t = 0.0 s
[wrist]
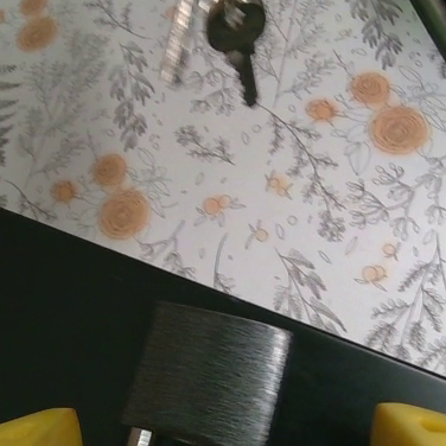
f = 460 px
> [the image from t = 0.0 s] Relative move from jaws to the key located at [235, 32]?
3 millimeters to the right, 72 millimeters up, 60 millimeters forward
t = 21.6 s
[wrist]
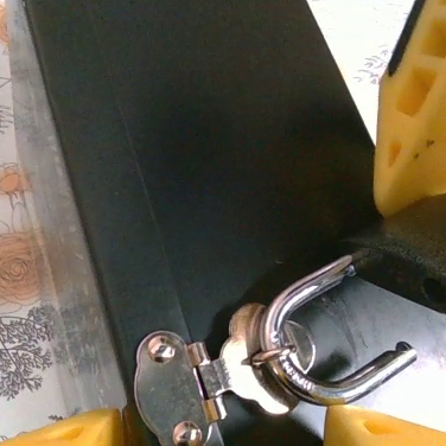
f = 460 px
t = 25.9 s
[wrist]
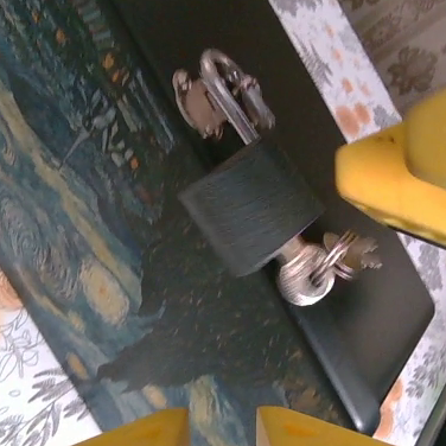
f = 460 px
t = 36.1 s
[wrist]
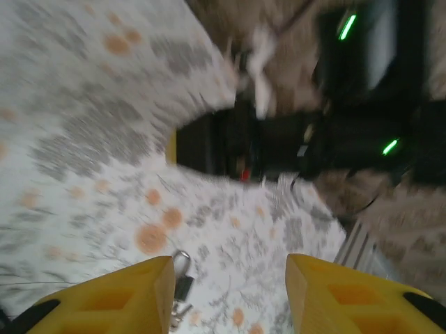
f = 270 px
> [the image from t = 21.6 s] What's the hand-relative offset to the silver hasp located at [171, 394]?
10 millimeters to the left, 12 millimeters up, 3 millimeters back
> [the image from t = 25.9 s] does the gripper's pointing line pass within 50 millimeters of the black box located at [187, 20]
No
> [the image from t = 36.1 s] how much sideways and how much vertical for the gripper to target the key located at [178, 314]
60 millimeters to the left, 235 millimeters down
